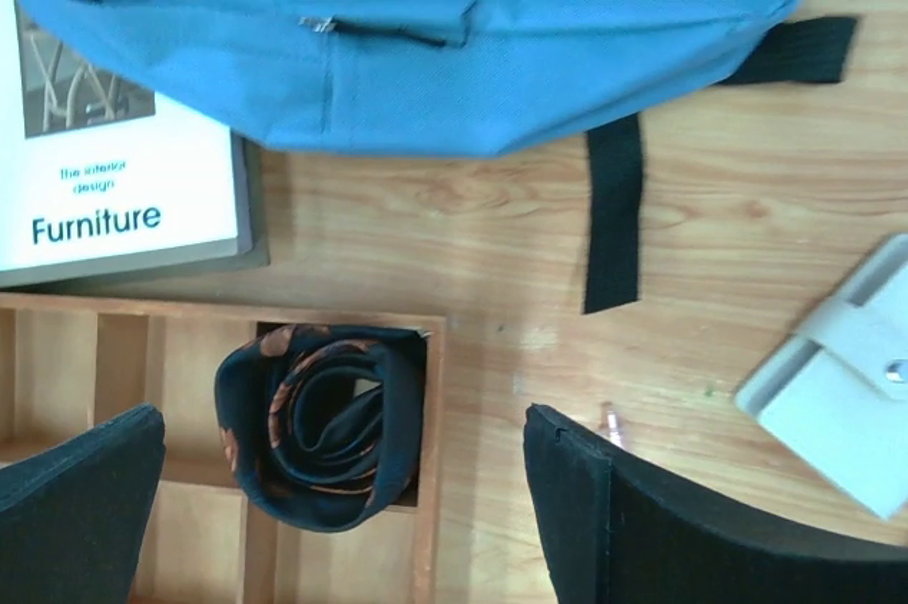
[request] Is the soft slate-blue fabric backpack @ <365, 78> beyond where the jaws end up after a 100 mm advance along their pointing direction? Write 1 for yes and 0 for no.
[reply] 1
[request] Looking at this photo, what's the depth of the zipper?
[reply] 253 mm.
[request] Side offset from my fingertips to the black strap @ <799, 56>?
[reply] Right: 195 mm.
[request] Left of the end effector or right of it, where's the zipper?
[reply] Left.
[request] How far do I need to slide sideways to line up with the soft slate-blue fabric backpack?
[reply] Right: 5 mm.
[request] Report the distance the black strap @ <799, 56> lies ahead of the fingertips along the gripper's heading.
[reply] 187 mm.
